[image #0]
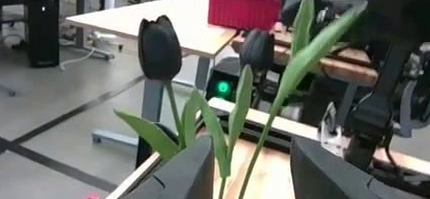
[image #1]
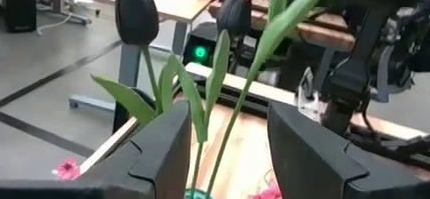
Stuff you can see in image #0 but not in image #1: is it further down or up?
up
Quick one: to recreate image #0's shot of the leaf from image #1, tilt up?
yes
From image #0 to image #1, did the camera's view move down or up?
down
